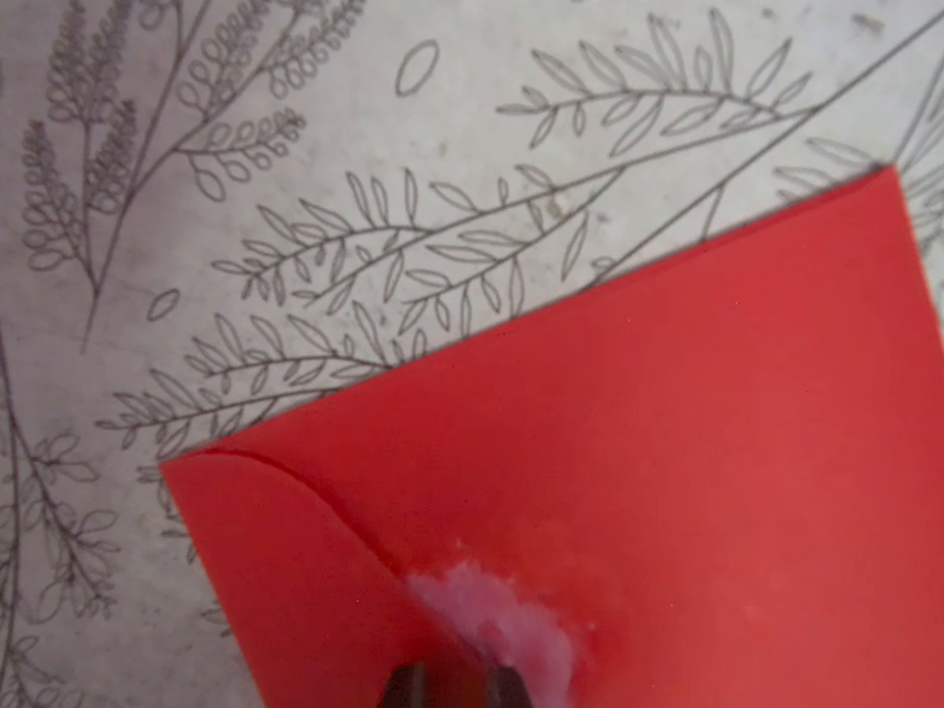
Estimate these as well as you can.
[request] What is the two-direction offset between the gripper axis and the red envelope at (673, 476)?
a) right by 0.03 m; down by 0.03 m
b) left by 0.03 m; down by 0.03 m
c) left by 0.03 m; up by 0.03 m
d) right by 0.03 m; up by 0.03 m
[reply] d
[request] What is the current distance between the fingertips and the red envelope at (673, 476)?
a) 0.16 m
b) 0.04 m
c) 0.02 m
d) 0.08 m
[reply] b
